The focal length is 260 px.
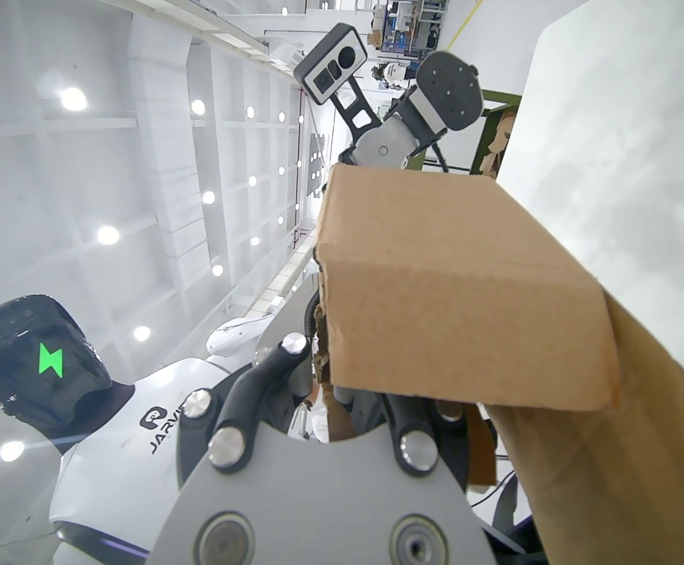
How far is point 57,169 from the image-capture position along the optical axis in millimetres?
2564

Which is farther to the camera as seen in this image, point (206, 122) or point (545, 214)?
point (206, 122)

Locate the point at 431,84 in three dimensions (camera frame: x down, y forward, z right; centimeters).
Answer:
(-13.7, 18.0, 7.2)

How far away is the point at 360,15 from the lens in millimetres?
3391

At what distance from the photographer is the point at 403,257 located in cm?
6.4

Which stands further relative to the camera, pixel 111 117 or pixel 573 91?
pixel 111 117

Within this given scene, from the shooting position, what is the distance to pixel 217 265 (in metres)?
4.840

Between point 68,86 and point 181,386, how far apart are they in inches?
158.15

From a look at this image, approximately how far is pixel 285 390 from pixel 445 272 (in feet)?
0.193

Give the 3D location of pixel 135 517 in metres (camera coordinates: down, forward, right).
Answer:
(0.290, 0.264, -0.233)

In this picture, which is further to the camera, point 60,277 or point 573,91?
point 60,277

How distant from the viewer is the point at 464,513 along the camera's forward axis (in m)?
0.047

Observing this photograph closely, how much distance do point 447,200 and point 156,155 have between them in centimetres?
441.7

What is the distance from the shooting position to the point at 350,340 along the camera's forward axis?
0.061m

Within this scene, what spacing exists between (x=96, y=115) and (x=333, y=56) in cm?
415.7

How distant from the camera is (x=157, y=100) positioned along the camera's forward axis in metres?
3.244

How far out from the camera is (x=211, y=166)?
4.257 metres

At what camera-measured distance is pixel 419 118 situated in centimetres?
20.7

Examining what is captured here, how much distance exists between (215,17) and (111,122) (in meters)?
1.923

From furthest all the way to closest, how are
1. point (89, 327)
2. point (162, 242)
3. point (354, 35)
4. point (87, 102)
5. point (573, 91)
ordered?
point (162, 242) → point (89, 327) → point (87, 102) → point (573, 91) → point (354, 35)

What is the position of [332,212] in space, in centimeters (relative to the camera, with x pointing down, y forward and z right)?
(-1.8, 8.0, -0.1)

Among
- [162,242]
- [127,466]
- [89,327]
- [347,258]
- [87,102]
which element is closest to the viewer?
[347,258]

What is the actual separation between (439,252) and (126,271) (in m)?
4.455
